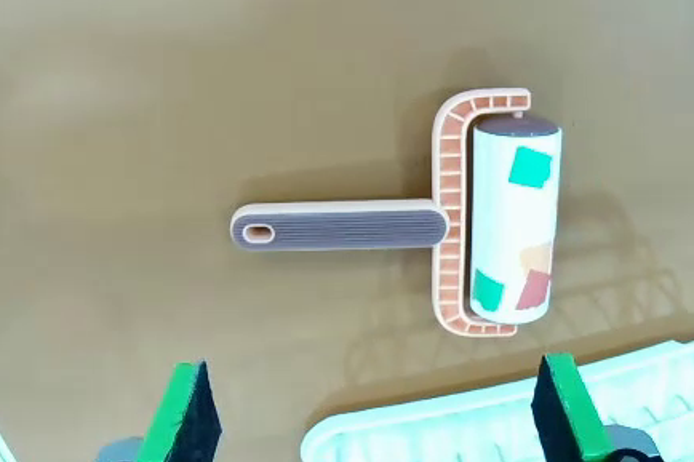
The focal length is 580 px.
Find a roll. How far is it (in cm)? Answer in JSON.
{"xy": [515, 154], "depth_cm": 26.0}
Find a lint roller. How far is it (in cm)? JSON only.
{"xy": [490, 291], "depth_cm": 29.2}
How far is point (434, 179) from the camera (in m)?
0.294
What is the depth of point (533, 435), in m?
0.364
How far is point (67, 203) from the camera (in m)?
0.301
